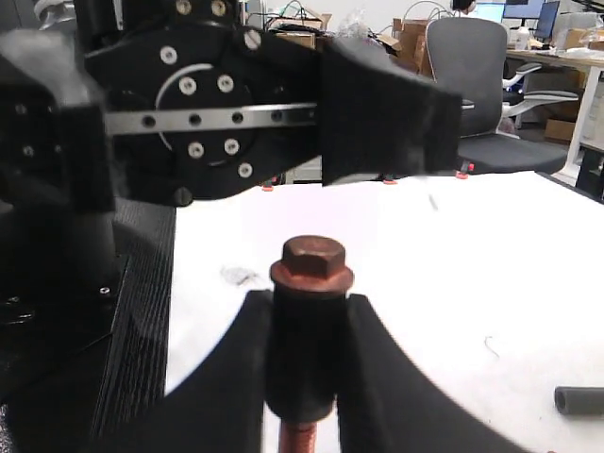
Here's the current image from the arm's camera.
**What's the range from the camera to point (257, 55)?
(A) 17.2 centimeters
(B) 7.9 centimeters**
(A)

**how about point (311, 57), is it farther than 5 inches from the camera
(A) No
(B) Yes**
(B)

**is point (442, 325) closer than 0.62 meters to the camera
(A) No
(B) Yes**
(B)

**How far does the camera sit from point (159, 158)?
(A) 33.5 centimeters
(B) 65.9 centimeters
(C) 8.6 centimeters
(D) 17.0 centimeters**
(D)

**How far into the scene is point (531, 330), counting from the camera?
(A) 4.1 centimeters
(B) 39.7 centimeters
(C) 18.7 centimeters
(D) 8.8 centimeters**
(B)

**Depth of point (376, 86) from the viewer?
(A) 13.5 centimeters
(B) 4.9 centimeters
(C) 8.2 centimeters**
(A)

